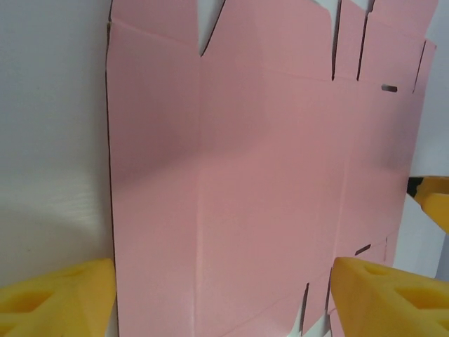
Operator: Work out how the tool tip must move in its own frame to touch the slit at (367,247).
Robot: 142 millimeters to the right, 119 millimeters down, 144 millimeters forward
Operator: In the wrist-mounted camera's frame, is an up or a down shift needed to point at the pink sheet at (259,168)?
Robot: Up
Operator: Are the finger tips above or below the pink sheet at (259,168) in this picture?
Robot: Below
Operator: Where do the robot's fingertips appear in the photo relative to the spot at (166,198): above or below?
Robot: Below
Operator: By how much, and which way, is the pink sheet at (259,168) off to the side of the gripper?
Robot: 16 millimeters to the right
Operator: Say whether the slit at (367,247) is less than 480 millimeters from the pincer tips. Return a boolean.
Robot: True
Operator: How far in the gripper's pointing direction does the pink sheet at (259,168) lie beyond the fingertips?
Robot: 53 millimeters
